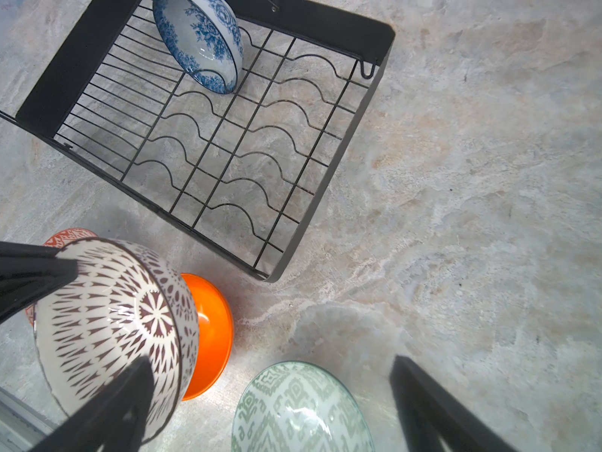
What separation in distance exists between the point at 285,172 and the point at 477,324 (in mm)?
259

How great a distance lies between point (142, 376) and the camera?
0.237ft

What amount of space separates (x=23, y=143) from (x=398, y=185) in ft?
1.92

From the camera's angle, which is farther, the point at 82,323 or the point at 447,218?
the point at 447,218

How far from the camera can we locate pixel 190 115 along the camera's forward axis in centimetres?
34.9

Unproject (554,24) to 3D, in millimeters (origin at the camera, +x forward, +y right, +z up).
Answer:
(341, 299, 226)

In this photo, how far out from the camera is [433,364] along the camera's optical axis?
275 millimetres

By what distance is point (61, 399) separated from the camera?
5.93 inches

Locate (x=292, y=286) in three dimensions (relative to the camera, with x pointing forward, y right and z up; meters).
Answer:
(0.299, -0.012, -0.067)

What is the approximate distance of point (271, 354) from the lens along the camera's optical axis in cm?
28.5

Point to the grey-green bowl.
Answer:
(298,406)

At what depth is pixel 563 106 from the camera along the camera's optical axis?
32.0cm

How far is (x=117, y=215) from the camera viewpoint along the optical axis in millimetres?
330

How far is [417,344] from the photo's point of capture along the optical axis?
280 millimetres

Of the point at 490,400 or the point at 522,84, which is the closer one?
the point at 490,400

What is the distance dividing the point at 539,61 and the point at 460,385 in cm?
35.6

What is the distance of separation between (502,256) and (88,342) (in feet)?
1.27

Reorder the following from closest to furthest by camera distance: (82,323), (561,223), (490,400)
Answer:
1. (82,323)
2. (490,400)
3. (561,223)
